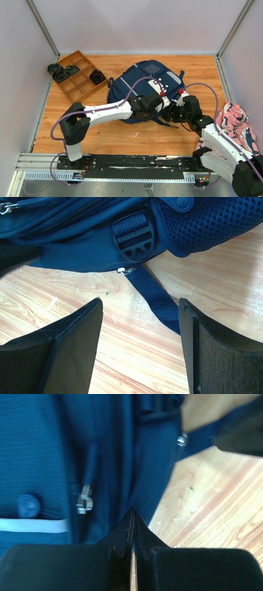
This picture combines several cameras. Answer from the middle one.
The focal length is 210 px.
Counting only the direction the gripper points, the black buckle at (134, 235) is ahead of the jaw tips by 4 cm.
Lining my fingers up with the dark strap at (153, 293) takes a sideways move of 1 cm to the right.
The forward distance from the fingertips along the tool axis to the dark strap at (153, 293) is 5 cm.
